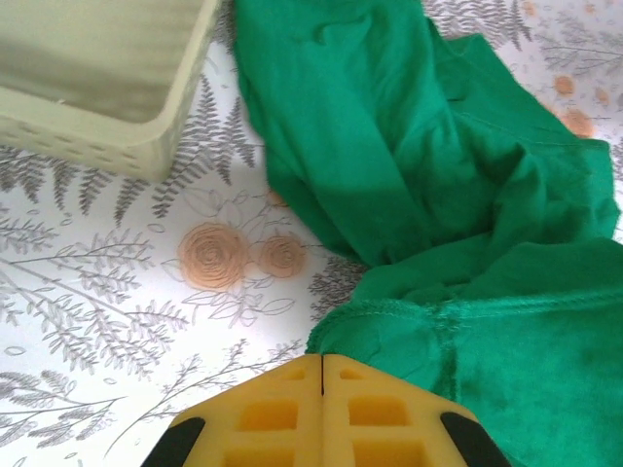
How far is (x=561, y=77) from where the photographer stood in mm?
342

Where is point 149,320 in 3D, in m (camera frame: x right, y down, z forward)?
(-0.091, 0.047, 0.206)

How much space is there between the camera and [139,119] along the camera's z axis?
0.747ft

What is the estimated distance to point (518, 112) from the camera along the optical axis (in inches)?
11.57

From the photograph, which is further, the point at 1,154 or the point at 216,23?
the point at 216,23

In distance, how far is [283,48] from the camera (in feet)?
0.766

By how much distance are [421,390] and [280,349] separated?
16.0 cm

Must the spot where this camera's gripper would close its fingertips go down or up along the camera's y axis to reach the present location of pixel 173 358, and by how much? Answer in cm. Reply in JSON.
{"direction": "down", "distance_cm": 3.3}

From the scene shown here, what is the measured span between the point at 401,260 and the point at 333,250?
4.3 centimetres

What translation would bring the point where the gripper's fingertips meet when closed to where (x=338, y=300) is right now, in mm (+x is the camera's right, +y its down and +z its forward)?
(13, 7, 145)

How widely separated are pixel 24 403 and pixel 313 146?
19.9cm

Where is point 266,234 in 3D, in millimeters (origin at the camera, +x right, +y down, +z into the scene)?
(-30, 0, 235)

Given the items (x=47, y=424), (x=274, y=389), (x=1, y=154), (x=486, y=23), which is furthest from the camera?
(x=486, y=23)

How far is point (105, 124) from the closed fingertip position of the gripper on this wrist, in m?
0.121

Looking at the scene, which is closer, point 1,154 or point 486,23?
point 1,154

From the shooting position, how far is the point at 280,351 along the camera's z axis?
0.222m

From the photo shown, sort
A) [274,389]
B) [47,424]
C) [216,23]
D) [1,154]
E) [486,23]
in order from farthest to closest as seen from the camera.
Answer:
[486,23] > [216,23] > [1,154] > [47,424] > [274,389]

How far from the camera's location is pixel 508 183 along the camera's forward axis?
244 millimetres

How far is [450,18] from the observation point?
320mm

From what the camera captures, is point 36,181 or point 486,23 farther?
point 486,23

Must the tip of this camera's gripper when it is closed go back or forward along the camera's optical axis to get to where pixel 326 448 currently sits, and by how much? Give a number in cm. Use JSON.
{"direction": "back", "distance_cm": 3.7}

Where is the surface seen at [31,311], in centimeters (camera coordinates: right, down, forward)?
(-14.5, 4.0, 19.2)

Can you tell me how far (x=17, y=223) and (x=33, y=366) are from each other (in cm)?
7.5

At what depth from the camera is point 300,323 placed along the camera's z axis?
22.9 cm

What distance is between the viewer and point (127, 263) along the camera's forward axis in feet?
0.688

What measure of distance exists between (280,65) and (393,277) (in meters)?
0.145

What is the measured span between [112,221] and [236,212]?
69 millimetres
